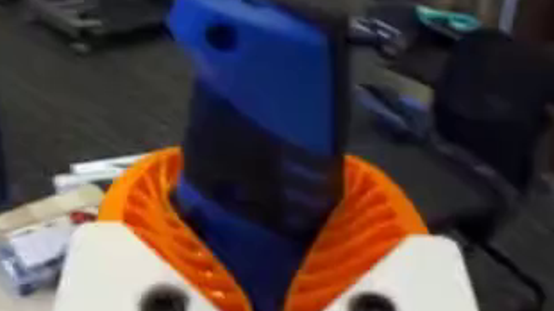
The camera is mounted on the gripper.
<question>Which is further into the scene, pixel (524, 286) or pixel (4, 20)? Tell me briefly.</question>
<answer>Farther: pixel (4, 20)</answer>
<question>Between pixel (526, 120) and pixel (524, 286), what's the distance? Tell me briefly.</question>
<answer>Roughly 2.8 ft in a straight line.</answer>
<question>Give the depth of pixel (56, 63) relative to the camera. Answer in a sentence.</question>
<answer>It's about 12.7 ft away.</answer>
